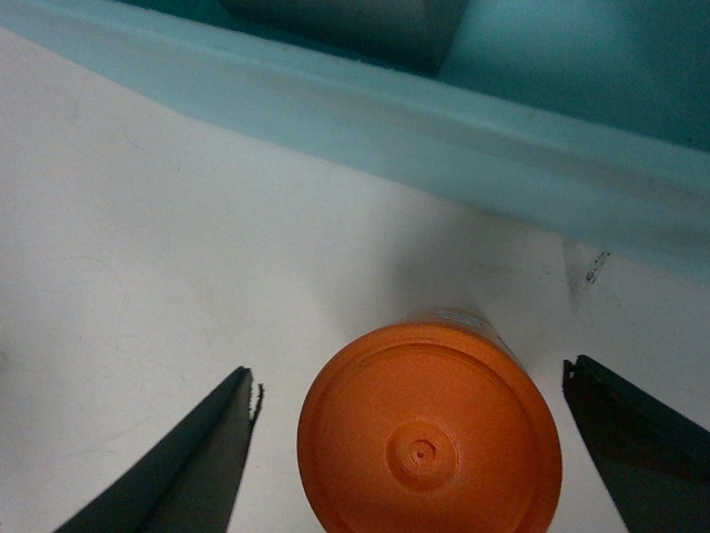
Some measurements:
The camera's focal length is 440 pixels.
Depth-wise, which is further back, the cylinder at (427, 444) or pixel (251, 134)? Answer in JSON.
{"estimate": "pixel (251, 134)"}

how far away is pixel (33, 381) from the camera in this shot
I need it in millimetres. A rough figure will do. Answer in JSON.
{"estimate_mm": 192}

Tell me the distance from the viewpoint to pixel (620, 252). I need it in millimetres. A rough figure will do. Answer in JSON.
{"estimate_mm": 137}

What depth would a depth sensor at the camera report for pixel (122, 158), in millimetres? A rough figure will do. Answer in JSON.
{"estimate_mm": 185}

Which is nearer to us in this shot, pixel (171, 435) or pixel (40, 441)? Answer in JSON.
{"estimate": "pixel (171, 435)"}

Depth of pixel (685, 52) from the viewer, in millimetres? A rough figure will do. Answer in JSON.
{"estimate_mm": 138}

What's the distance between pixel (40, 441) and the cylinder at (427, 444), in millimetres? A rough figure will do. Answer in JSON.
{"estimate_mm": 193}

